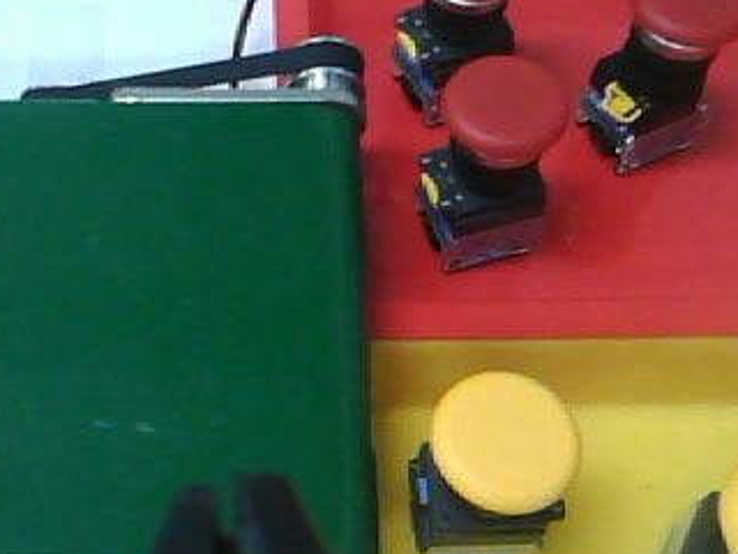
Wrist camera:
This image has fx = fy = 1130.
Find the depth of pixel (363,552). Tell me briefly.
From the lens, pixel (363,552) is about 29.1 cm away.
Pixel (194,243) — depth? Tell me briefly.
Judging by eye, pixel (194,243) is 32.8 cm from the camera.
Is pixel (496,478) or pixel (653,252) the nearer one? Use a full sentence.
Checking pixel (496,478) against pixel (653,252), the one with less depth is pixel (496,478).
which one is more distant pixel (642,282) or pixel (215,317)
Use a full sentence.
Of the two, pixel (642,282) and pixel (215,317), the farther is pixel (642,282).
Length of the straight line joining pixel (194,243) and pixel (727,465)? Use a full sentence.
Pixel (727,465) lies at a distance from pixel (194,243) of about 18.5 cm.
